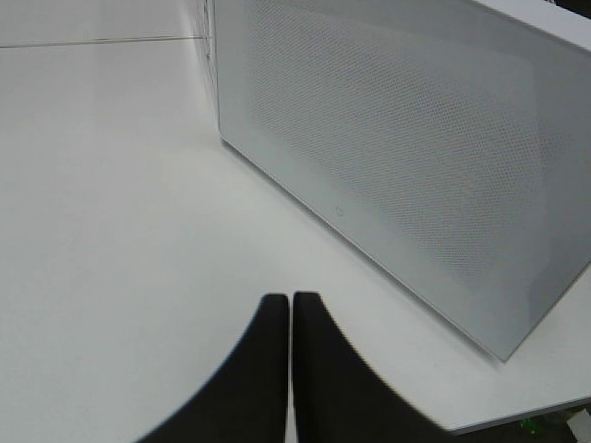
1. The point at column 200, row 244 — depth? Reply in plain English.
Maybe 44.0 centimetres.
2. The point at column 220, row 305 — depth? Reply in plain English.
Maybe 40.2 centimetres.
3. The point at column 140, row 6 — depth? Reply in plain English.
Maybe 70.2 centimetres.
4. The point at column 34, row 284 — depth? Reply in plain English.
Maybe 40.4 centimetres.
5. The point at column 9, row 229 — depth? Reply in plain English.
Maybe 43.7 centimetres.
